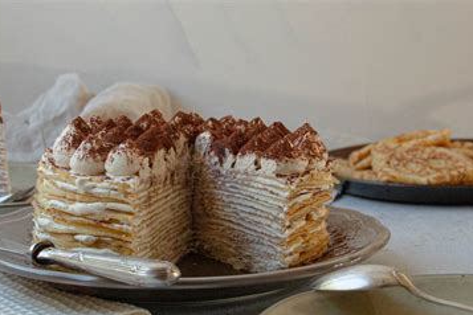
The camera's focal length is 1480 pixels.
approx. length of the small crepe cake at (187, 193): 21 centimetres
